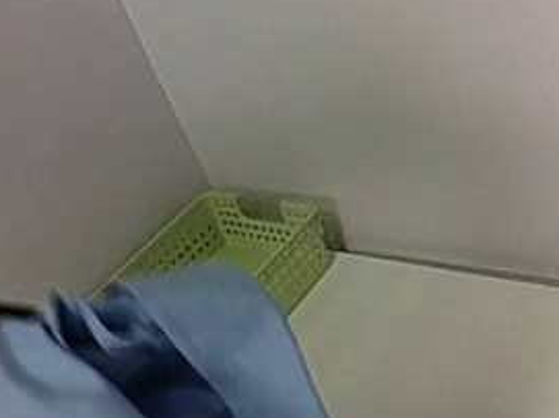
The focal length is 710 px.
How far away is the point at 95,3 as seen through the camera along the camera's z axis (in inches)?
33.91

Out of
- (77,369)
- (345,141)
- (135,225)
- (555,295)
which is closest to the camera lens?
(77,369)

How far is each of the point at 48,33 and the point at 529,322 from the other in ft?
2.091

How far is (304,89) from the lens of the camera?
78.2cm

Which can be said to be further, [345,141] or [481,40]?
[345,141]

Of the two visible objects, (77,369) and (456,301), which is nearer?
(77,369)

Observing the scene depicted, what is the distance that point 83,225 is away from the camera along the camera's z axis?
881 mm

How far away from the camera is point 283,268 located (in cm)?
81.4

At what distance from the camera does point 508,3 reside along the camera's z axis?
0.560 meters

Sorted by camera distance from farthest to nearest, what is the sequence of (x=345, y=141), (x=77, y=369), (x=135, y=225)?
(x=135, y=225), (x=345, y=141), (x=77, y=369)

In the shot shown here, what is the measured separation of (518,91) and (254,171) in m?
0.414

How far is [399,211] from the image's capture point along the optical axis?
31.74 inches

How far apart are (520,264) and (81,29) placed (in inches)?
23.45

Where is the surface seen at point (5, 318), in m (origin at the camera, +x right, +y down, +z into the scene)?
(-0.117, 0.047, 0.286)

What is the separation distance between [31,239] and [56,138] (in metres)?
0.127

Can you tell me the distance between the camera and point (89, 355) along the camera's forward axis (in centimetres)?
26.5

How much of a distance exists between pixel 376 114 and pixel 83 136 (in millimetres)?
374

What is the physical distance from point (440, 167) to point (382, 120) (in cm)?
7.9

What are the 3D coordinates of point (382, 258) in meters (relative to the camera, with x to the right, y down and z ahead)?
(0.122, 0.059, 0.834)

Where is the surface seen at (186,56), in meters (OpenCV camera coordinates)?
(-0.118, -0.192, 0.876)

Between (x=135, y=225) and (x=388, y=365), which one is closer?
(x=388, y=365)

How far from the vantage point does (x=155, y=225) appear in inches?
38.25

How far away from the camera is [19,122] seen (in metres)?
0.800
